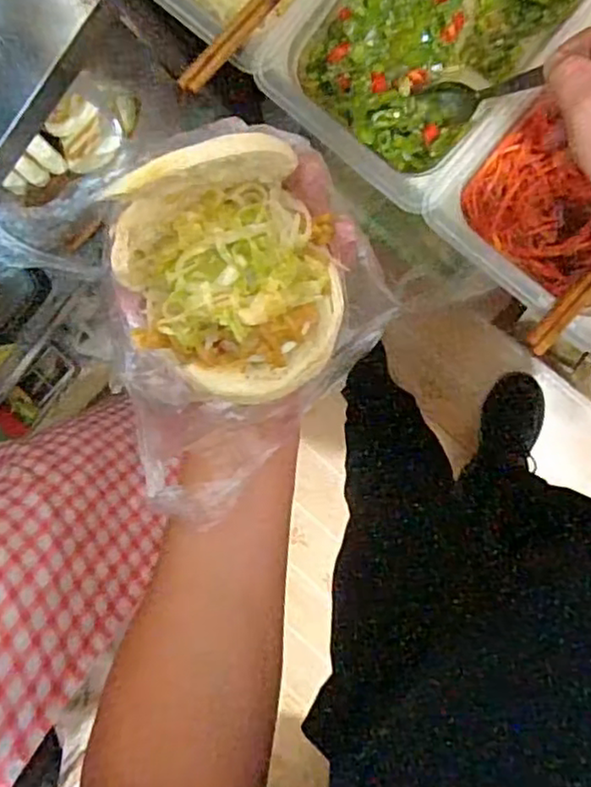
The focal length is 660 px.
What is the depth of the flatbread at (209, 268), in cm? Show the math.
Edge pixels: (238, 131), (238, 403)
True size: about 12.7 cm
Size in the image = 403 - 131 = 272 px
Depth = focal length * true size / size in the image = 660 * 12.7 / 272 = 30.8 cm
